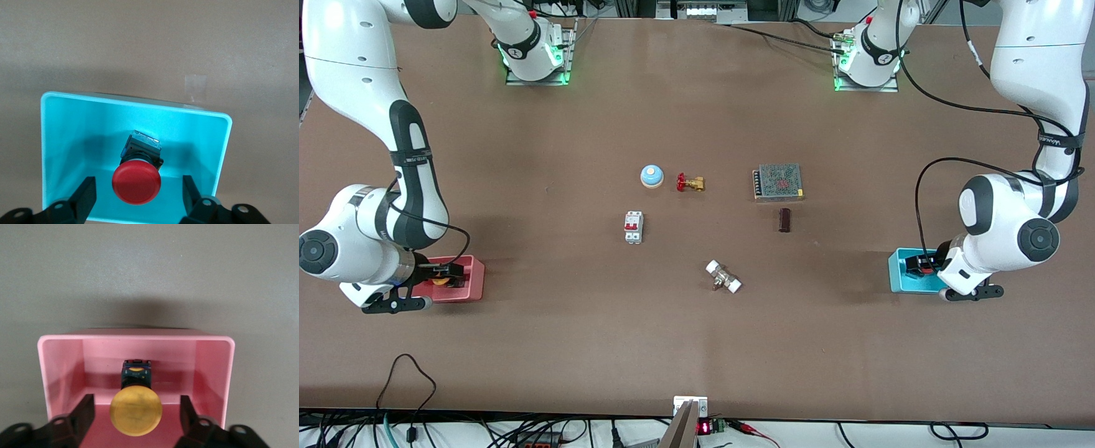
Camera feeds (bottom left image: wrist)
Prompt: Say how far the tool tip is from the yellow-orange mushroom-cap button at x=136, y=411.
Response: The distance separating the yellow-orange mushroom-cap button at x=136, y=411 from the fingertips is 34 millimeters.

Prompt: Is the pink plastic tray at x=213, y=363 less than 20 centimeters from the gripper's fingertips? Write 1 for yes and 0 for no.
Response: 1

